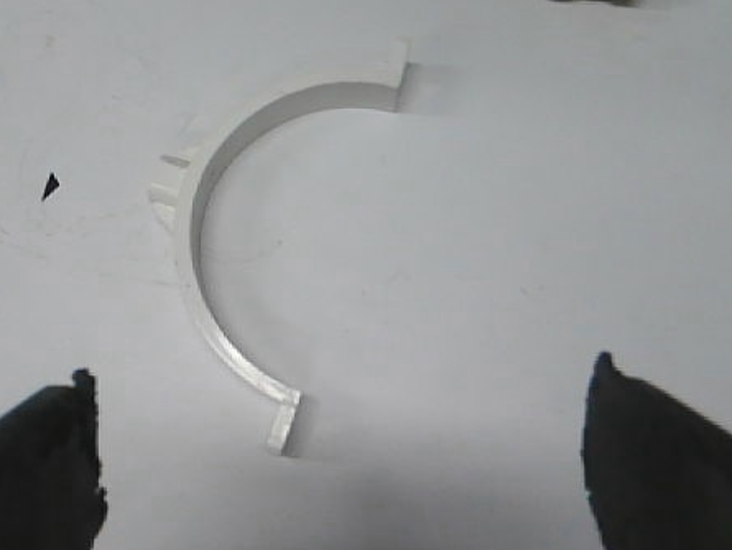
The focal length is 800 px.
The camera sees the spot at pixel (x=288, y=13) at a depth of 314mm.
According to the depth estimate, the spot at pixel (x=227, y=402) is 275mm from the camera.
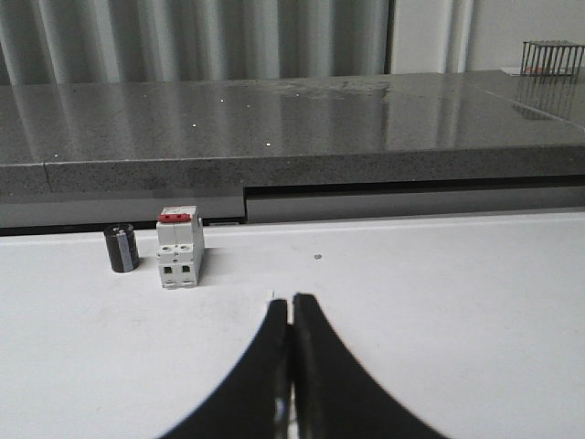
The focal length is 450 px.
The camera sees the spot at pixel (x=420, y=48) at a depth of 1114mm.
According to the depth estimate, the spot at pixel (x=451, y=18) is 1088mm from the camera.
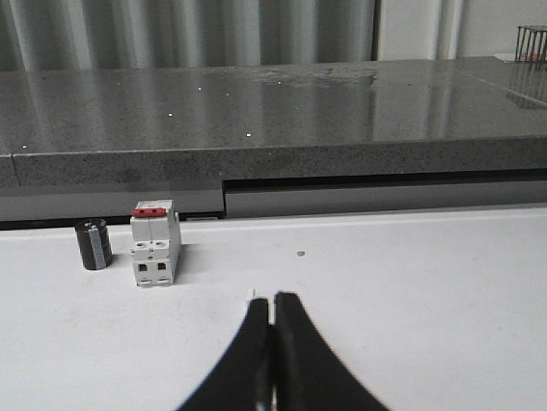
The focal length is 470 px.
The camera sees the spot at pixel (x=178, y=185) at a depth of 572mm.
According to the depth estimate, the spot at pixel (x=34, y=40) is 1077mm from the camera.
